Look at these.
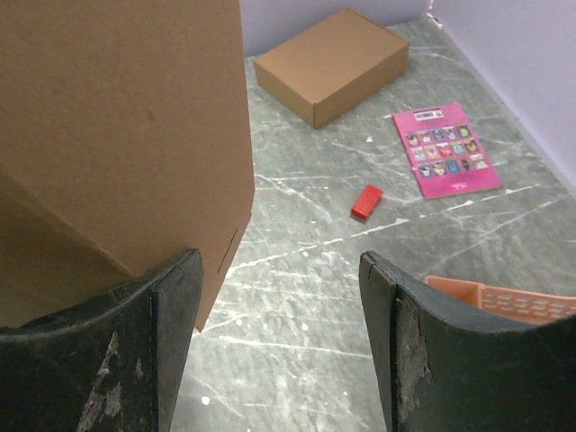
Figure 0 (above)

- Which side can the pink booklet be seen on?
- Right.
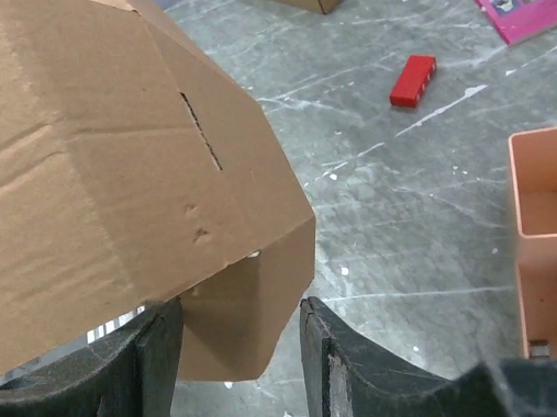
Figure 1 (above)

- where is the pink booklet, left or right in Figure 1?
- Right.
